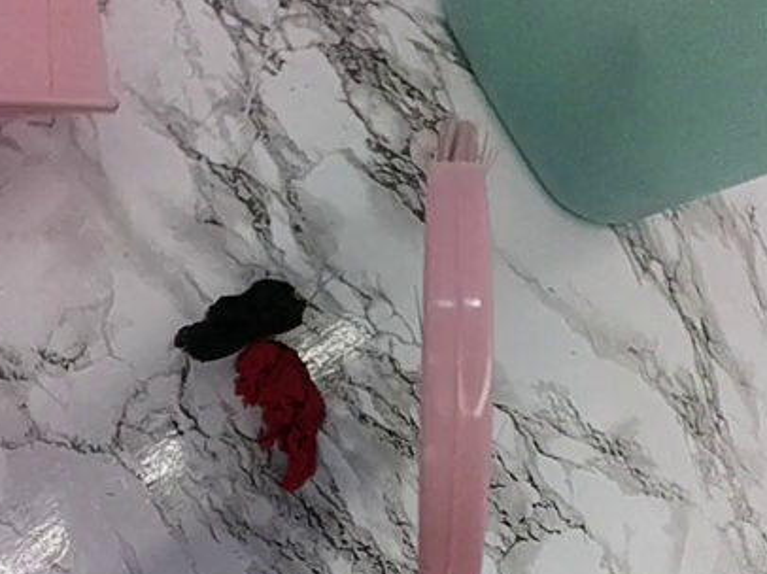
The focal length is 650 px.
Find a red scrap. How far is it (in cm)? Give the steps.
Location: (274, 380)
Endpoints: (252, 344), (315, 469)
Size in the image = √((315 - 252)² + (469 - 344)²) = 140 px
Actual size ≈ 5.6 cm
Depth = focal length · actual size / size in the image = 650 · 5.6 / 140 = 26.0 cm
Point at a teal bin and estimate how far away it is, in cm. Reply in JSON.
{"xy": [664, 53], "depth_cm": 22.2}
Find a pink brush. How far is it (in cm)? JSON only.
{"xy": [458, 312], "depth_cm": 8.7}
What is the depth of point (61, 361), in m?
0.22
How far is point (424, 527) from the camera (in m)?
0.09
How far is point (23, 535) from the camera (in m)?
0.21
